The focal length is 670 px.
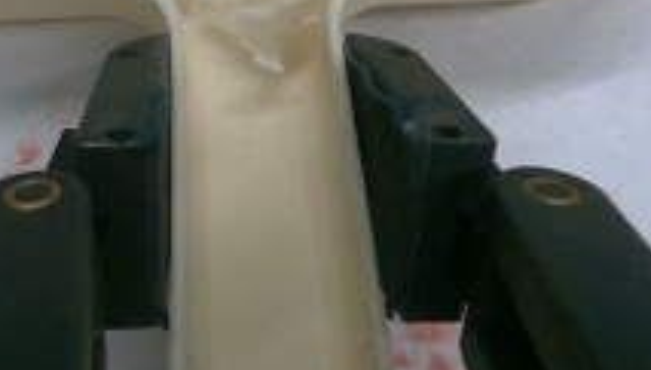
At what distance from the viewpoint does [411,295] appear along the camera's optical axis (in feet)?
0.27

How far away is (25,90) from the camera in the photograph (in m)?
0.12

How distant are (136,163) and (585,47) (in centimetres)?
10.1

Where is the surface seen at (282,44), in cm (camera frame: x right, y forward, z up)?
(-0.7, 10.5, 2.3)

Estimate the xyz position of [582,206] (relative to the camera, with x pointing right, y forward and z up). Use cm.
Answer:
(2.6, 7.4, -0.2)

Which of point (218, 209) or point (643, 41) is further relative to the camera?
point (643, 41)

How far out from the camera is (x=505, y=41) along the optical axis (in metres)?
0.14

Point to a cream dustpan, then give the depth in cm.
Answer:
[276, 194], 10.2 cm

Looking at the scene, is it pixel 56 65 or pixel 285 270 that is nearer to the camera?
pixel 285 270

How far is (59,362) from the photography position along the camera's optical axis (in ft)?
0.17

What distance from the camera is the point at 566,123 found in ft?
0.44

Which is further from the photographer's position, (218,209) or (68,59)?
(68,59)

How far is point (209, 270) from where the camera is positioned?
0.10m

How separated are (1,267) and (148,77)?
0.04 m

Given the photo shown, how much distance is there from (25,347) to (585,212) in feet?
0.18

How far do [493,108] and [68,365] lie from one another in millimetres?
101

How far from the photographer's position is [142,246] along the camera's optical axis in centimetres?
7.4

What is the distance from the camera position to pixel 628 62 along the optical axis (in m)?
0.14
